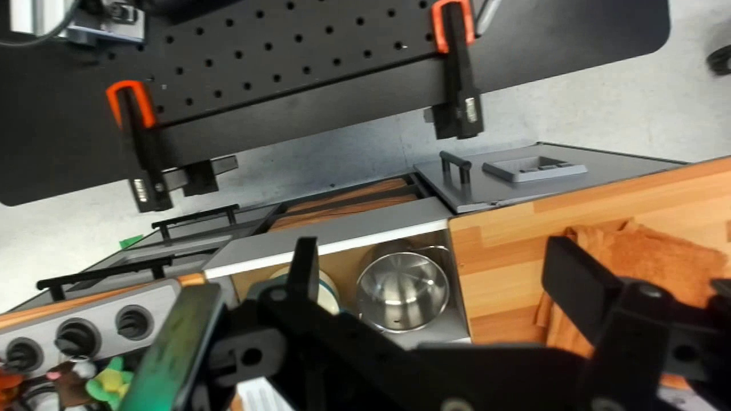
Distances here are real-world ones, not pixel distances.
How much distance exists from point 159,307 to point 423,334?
0.36 metres

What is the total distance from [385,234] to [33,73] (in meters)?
0.40

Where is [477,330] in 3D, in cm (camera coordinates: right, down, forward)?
(15.0, 16.6, 55.6)

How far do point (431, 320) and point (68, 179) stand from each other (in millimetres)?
468

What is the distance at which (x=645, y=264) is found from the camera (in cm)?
52.0

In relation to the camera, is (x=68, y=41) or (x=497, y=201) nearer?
(x=68, y=41)

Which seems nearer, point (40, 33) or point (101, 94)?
point (40, 33)

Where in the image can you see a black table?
[342,97]

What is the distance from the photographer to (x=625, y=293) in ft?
0.36

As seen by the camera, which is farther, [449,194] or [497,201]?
[449,194]

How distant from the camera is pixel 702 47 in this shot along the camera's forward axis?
1.08 m

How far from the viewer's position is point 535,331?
554 mm

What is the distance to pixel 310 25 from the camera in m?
0.35

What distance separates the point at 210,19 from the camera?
1.155 ft

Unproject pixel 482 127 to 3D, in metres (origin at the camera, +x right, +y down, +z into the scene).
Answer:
(0.098, -0.065, 0.347)

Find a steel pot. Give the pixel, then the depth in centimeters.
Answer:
(402, 291), 62.1 centimeters

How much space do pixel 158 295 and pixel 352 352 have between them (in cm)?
53.2

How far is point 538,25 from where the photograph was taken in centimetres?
37.2

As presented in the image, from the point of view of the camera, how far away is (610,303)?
11.6cm
